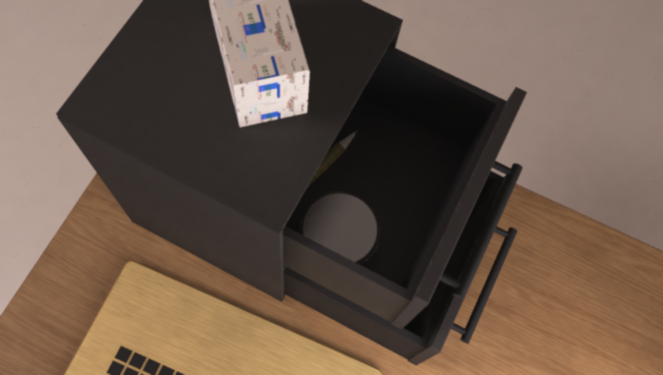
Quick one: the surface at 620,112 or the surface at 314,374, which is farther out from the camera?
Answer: the surface at 620,112
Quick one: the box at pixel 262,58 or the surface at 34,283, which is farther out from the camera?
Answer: the surface at 34,283
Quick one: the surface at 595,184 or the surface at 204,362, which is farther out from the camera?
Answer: the surface at 595,184
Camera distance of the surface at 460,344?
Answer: about 848 mm
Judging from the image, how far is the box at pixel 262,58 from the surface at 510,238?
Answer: about 423 mm
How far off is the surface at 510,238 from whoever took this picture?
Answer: about 814 mm
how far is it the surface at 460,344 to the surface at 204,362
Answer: about 321 mm
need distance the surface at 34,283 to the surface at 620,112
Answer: about 1796 mm
